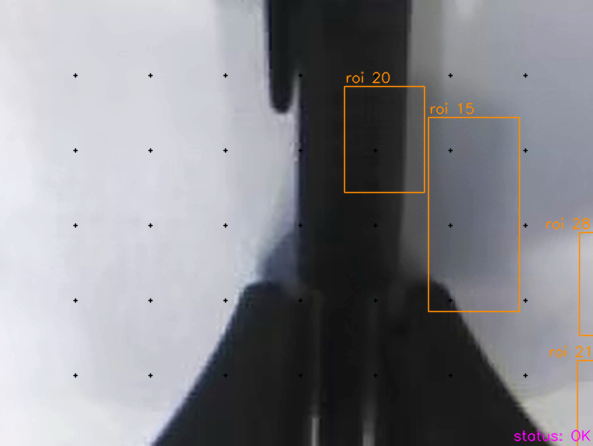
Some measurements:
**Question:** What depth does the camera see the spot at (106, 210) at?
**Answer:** Depth: 12.3 cm.

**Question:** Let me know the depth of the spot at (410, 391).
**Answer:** It's roughly 9.5 cm from the lens.

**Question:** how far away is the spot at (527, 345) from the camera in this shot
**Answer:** The spot at (527, 345) sits about 12.4 cm away.

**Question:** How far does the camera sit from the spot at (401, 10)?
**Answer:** Approximately 10.4 cm.

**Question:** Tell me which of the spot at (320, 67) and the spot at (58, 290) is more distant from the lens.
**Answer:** The spot at (58, 290), by depth.

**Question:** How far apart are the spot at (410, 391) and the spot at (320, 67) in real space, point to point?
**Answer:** Approximately 3.1 cm.

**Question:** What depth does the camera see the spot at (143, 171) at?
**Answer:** 11.9 cm or so.

